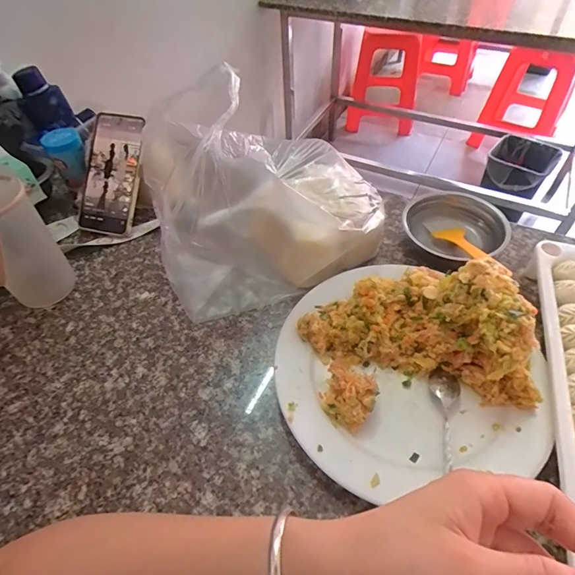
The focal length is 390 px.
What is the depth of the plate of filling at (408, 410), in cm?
35.6
